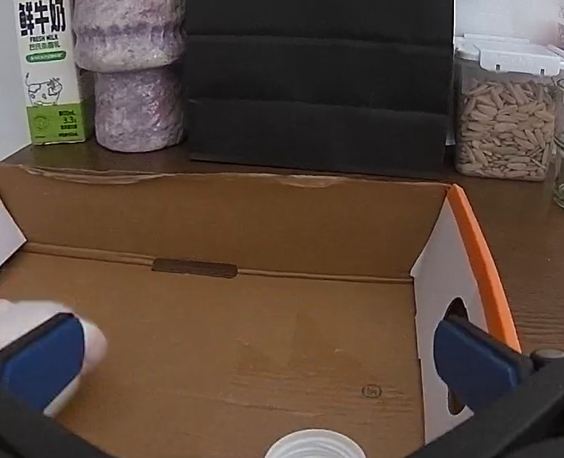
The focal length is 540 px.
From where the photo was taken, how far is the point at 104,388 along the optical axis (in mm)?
265

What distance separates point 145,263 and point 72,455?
1.029 feet

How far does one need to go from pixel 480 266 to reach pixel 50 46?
527mm

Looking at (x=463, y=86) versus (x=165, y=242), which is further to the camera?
(x=463, y=86)

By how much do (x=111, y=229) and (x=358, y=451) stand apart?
9.05 inches

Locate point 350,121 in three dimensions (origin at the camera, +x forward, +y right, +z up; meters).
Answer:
(0.500, 0.065, 0.100)

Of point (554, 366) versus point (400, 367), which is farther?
point (400, 367)

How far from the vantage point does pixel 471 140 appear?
489 mm

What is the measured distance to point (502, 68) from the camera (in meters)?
0.440

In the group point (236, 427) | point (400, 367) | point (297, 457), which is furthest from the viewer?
point (400, 367)

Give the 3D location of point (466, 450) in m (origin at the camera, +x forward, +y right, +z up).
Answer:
(0.064, 0.024, -0.030)

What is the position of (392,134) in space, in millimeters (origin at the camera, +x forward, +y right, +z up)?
(494, 104, 88)

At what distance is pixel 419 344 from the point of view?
288 mm

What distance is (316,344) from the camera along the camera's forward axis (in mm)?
297

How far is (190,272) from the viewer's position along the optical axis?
35.8 cm

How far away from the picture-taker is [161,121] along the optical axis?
57.1cm

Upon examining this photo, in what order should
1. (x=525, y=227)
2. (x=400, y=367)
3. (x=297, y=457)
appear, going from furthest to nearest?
(x=525, y=227) > (x=400, y=367) > (x=297, y=457)

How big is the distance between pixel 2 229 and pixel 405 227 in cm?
28.1

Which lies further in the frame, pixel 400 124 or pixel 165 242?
pixel 400 124

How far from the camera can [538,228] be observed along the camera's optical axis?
0.415 metres

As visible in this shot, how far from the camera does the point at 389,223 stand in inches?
12.95

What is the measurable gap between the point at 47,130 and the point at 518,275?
532mm

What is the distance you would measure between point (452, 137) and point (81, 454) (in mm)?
516
